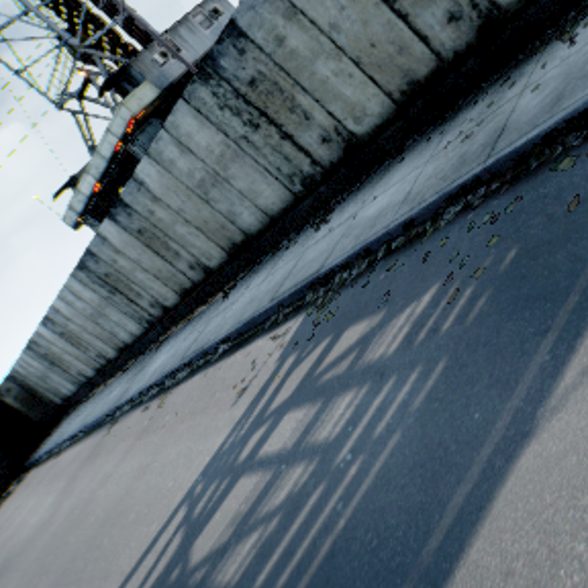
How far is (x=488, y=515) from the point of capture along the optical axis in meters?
3.23

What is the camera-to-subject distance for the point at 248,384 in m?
9.48

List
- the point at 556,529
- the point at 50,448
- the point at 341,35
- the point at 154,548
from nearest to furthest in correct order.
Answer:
the point at 556,529, the point at 154,548, the point at 341,35, the point at 50,448

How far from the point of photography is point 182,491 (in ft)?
27.9

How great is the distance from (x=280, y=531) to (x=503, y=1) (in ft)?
22.8

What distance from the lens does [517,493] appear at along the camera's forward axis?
3.15m

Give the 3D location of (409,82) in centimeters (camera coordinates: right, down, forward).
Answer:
(181, -329, 989)

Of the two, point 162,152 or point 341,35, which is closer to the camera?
point 341,35

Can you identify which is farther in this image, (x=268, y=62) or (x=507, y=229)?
(x=268, y=62)

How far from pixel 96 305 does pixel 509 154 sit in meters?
19.2

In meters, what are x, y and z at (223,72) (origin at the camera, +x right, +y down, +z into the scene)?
(-1.16, -3.93, 11.90)

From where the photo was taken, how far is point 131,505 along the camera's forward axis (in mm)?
10347

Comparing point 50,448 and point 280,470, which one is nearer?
point 280,470

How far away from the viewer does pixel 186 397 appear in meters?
12.8

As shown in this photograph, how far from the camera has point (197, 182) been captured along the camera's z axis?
1495 cm

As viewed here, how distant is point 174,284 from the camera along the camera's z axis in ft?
63.6

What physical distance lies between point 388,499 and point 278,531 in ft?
4.67

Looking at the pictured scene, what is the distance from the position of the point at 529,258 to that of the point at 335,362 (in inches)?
108

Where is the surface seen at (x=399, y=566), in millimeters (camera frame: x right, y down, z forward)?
(597, 1504, 3619)

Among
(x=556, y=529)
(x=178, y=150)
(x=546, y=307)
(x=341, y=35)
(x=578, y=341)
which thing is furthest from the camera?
(x=178, y=150)

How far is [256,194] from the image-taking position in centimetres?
1418

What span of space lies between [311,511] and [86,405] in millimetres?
26550

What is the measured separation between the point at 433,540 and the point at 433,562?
144mm
